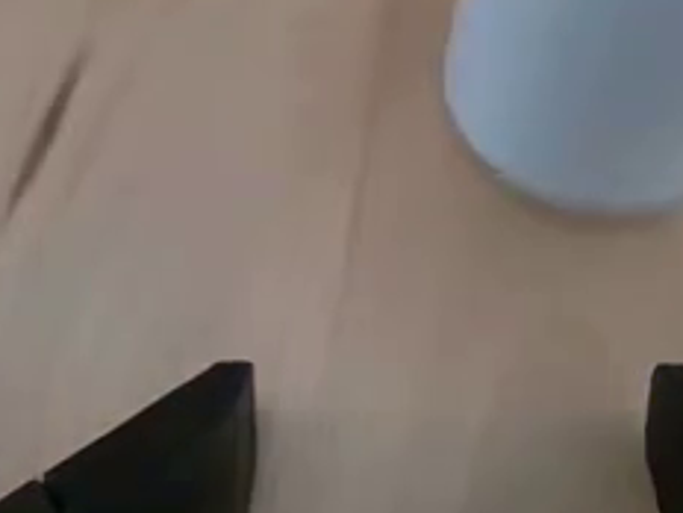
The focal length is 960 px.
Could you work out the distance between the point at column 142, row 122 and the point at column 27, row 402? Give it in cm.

4.3 centimeters

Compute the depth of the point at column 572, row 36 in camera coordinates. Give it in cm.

9.9 centimeters

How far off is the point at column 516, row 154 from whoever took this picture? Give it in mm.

122 millimeters

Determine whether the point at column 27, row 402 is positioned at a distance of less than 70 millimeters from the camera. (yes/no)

no

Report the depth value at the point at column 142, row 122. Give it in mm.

135 millimeters

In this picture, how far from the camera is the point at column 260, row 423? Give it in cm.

11.7 centimeters

